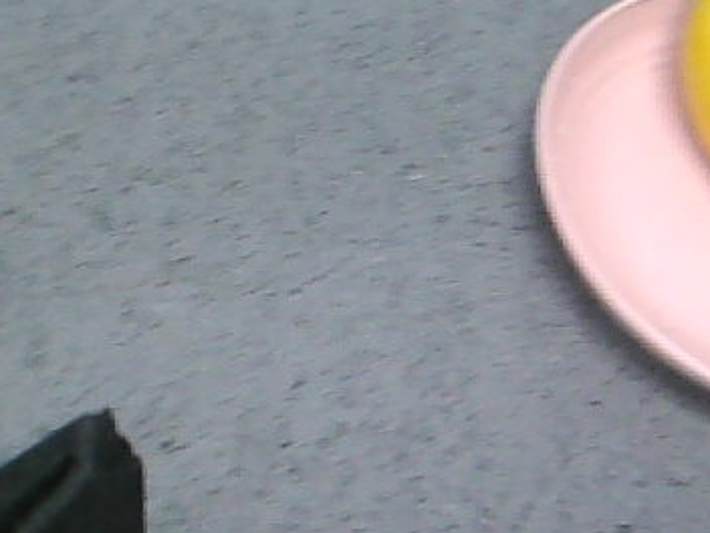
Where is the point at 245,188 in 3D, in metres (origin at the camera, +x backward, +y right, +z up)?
(-0.348, -0.038, 0.027)

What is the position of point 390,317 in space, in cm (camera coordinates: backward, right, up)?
(-32.3, 1.2, -1.7)

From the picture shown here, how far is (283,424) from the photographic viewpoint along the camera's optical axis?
0.981ft

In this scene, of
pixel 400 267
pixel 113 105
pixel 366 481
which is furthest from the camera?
pixel 113 105

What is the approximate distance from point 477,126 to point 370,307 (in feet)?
0.306

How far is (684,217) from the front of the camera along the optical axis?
1.164 feet

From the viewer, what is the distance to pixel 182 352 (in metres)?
0.310

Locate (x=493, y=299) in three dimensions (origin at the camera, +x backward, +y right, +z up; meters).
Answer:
(-0.330, 0.046, -0.011)

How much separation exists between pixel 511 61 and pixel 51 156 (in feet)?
0.582

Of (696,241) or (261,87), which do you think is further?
(261,87)

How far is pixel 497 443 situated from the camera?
301 millimetres

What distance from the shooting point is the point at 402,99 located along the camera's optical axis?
379 millimetres

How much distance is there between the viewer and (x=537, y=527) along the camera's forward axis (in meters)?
0.286

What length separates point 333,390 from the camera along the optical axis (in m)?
0.307

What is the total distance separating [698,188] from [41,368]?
23.7 centimetres

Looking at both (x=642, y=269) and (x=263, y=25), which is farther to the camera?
(x=263, y=25)

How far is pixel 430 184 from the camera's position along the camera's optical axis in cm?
35.6

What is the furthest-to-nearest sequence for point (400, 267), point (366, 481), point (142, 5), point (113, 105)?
point (142, 5), point (113, 105), point (400, 267), point (366, 481)

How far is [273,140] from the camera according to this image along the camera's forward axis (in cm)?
36.2

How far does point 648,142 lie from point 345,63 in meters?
0.121

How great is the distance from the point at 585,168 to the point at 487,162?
0.120ft

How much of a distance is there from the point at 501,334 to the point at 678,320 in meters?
0.061

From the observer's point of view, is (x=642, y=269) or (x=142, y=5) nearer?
(x=642, y=269)
